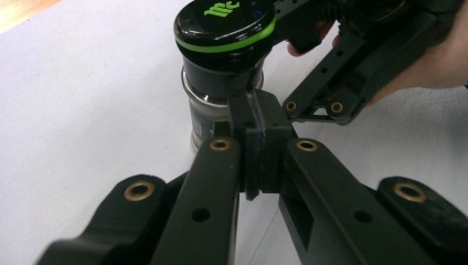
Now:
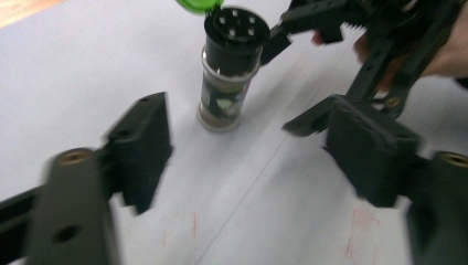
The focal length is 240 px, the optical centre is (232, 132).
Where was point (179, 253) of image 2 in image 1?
out of view
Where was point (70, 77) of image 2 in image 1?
[36, 111]
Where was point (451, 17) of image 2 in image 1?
moved
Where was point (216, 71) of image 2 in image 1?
[203, 98]
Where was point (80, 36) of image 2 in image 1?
[48, 59]
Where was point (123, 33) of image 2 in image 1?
[98, 49]
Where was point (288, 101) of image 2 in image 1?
hidden
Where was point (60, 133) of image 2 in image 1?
[23, 184]
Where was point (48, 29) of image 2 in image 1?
[10, 53]
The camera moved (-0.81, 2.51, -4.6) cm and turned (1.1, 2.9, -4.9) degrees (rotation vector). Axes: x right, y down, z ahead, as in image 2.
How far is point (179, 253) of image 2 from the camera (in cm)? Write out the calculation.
Match in image 1: out of view, so can't triangulate
Depth by eye ≈ 17.1 cm
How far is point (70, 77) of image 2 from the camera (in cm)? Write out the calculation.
Match in image 1: (36, 111)
Lens distortion: small
With the camera's turn undone = (36, 111) rotated by (-1.1, -2.9, 4.9) degrees = (18, 97)
Shift in x = 18 - 70 = -52 px
Pixels from centre = 18 - 232 = -214 px
Depth = (focal length * move right - pixels from centre * move ahead) / shift = (240 * (-0.81) - (-214) * (-4.6)) / (-52) = (-194.4 - 984.4) / (-52) = -1178.8 / (-52) = 22.7 cm
